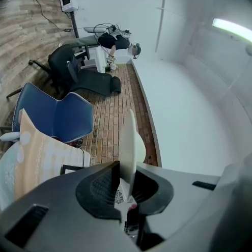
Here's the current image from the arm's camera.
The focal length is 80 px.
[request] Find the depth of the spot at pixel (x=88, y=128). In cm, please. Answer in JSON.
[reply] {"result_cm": 65.8}
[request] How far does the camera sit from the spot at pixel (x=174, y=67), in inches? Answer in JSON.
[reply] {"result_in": 62.4}
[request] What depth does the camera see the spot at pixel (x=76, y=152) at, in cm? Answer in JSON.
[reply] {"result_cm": 49.8}
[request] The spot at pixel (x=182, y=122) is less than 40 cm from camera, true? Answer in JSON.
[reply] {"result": false}
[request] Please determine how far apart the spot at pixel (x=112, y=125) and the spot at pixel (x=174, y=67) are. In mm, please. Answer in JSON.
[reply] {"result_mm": 2239}
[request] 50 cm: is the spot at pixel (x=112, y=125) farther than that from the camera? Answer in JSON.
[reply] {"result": true}
